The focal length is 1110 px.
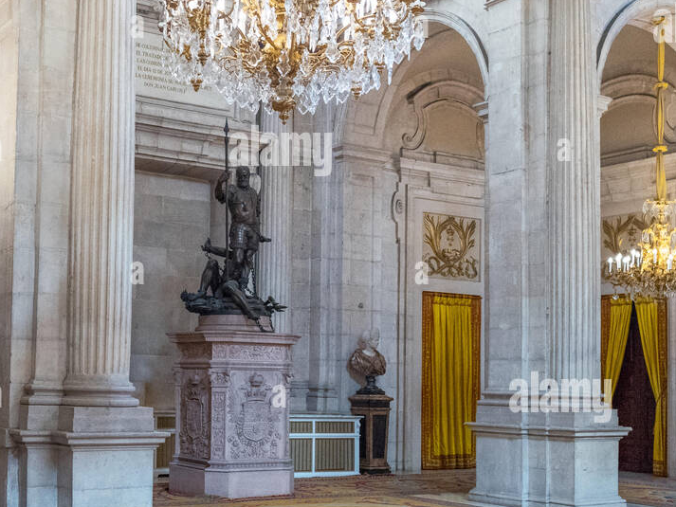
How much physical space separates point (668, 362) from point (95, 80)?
10.3 m

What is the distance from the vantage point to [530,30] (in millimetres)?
11630

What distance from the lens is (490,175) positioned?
11.9 meters

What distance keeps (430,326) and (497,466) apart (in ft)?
18.2

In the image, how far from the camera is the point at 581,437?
10.7m

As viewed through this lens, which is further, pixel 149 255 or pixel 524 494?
pixel 149 255

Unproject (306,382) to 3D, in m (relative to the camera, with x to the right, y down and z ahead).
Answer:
(-0.43, 1.76, 15.27)

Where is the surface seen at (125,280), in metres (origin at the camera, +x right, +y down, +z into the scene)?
(-1.57, 0.20, 8.14)

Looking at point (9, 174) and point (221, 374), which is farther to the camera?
point (221, 374)

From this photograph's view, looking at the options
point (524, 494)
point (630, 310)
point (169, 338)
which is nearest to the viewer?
point (524, 494)

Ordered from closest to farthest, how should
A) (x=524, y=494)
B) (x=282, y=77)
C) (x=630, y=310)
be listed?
(x=282, y=77)
(x=524, y=494)
(x=630, y=310)

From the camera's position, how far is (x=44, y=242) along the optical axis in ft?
26.2

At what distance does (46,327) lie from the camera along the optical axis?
7.99 m

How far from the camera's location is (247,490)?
1153 centimetres

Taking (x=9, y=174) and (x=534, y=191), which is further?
(x=534, y=191)

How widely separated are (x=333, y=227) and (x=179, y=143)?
2636 millimetres

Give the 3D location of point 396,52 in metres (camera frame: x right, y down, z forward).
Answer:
(0.45, -1.55, 8.51)

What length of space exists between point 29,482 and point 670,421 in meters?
10.2

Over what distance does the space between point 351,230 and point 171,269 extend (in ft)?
8.94

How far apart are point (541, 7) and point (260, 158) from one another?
451 centimetres

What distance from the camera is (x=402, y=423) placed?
16.1 metres

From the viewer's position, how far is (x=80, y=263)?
8.02 meters

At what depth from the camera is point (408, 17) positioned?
848 cm
